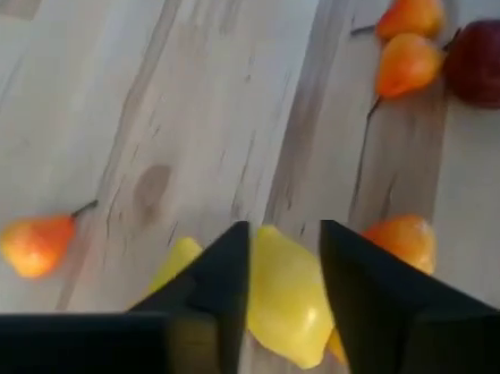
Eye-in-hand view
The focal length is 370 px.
[request] right shift needed to reach the orange fruit located at (401, 239)?
[reply] Yes
[request] I need to line up with the dark red fruit located at (494, 62). How far sideways? Roughly is fine.
[reply] 0.11 metres to the right
[request] If I want the jaws centered on the dark red fruit located at (494, 62) vertically in the wrist view, how far up or down do I go? Roughly is fine.
[reply] 0.04 metres up
[request] How far away is the lemon located at (281, 295) from the hand's fingertips? Roughly is fine.
[reply] Around 0.06 metres
[request] How far is it, along the gripper's heading, from the fingertips to the orange fruit located at (401, 239)? Roughly is fine.
[reply] Around 0.05 metres
[request] Please tell me how far I should go up or down in the gripper frame to center on the orange fruit located at (401, 239). Roughly is fine.
[reply] 0.04 metres down
